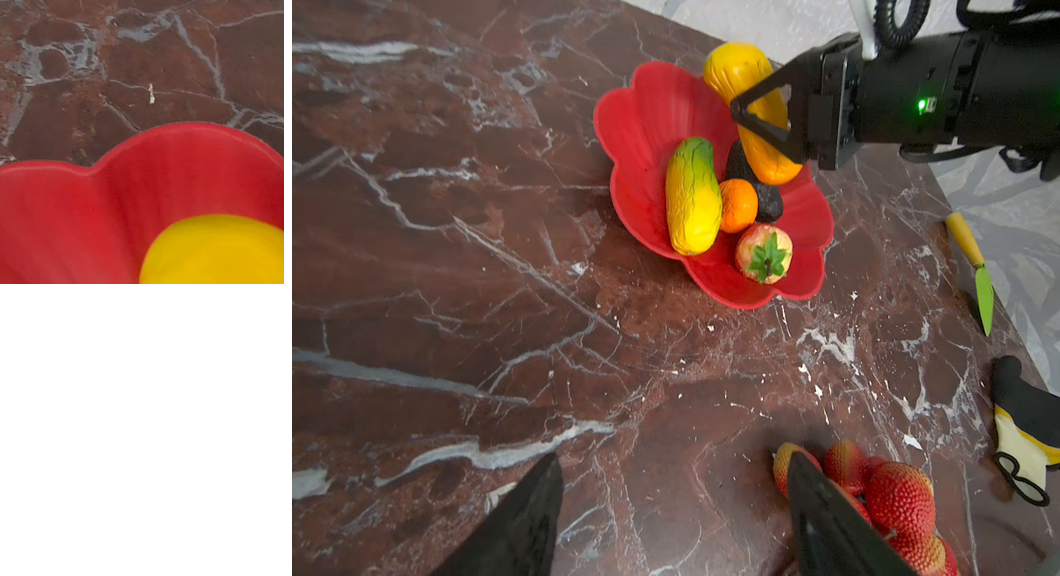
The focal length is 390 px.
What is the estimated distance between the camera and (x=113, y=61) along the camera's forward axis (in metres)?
0.246

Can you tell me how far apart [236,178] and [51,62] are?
14.1cm

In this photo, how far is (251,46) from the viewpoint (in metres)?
0.235

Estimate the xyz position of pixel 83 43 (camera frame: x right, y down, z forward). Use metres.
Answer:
(-0.030, -0.052, 0.255)

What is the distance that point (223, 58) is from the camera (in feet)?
0.771

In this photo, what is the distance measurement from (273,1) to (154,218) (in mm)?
159

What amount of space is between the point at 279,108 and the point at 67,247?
0.425 ft

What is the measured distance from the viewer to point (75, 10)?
26.6 cm

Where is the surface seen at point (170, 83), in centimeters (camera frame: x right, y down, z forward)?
(1.8, -3.0, 23.4)

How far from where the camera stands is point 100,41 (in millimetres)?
253

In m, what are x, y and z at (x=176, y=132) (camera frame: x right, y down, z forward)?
(0.015, -0.003, 0.162)

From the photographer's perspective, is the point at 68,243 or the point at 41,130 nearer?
the point at 68,243

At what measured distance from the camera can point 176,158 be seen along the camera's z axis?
0.525 feet

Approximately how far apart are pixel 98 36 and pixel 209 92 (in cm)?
7.5

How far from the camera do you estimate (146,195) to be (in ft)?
0.539

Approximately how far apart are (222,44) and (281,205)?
120mm

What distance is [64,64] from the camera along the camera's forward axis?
0.250 m

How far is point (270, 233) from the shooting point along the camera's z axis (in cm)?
8.0

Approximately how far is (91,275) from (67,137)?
0.079 meters
